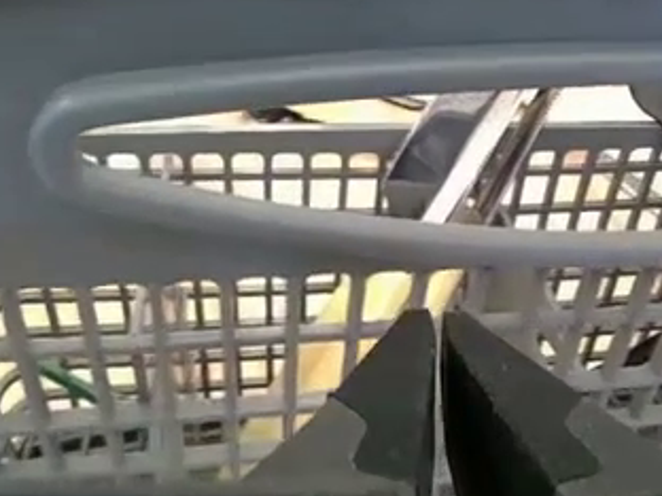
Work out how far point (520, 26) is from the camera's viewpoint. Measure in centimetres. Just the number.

8.9

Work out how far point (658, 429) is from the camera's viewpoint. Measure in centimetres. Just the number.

15.8

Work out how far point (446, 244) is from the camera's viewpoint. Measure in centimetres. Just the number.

10.3

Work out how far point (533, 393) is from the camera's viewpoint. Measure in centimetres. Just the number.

7.6

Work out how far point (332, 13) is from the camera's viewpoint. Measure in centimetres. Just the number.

8.5

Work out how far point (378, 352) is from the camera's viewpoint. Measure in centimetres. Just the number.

8.7

